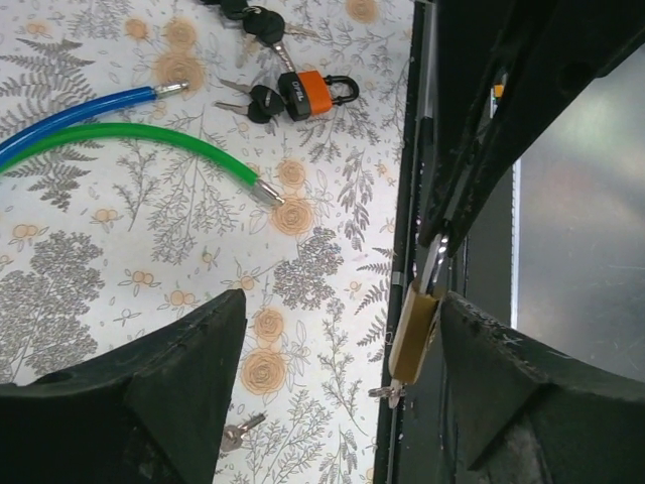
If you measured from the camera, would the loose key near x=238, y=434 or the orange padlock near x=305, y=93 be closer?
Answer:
The loose key is the nearer one.
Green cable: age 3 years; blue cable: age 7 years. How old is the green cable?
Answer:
The green cable is 3 years old.
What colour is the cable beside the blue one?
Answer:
Bright green
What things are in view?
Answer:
There are blue and green cables, padlocks, several keys, a patterned floral surface and black gripper parts.
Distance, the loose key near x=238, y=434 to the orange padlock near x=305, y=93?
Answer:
approx 31.7 centimetres
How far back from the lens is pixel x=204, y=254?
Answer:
39.4 centimetres, roughly.
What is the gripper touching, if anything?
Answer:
It seems to be holding a small brass-coloured padlock with a key in it.
